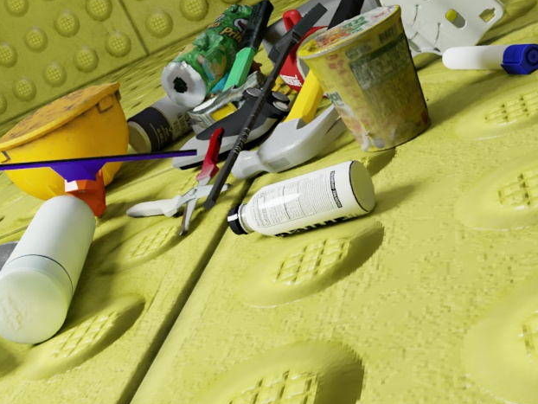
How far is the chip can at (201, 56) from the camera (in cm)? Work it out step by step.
Opposite edges: (164, 91), (252, 8)
Physical span across the line of sight ~ 18.0 cm
Apparent span = sqrt((252 - 164)**2 + (91 - 8)**2) = 121 px
Focal length ~ 790 px
Distance = focal length * physical span / apparent span = 790 * 18.0 / 121 = 117.5 cm
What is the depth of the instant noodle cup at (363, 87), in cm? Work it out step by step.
Opposite edges: (345, 20), (398, 145)
Physical span across the line of sight ~ 12.1 cm
Apparent span = sqrt((398 - 345)**2 + (145 - 20)**2) = 136 px
Distance = focal length * physical span / apparent span = 790 * 12.1 / 136 = 70.3 cm
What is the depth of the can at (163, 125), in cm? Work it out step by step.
Opposite edges: (129, 146), (187, 110)
Physical span across the line of sight ~ 10.3 cm
Apparent span = sqrt((187 - 129)**2 + (146 - 110)**2) = 68 px
Distance = focal length * physical span / apparent span = 790 * 10.3 / 68 = 119.7 cm
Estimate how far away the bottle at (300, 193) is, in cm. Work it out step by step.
Opposite edges: (228, 223), (373, 183)
Physical span across the line of sight ~ 11.4 cm
Apparent span = sqrt((373 - 228)**2 + (223 - 183)**2) = 150 px
Distance = focal length * physical span / apparent span = 790 * 11.4 / 150 = 60.0 cm
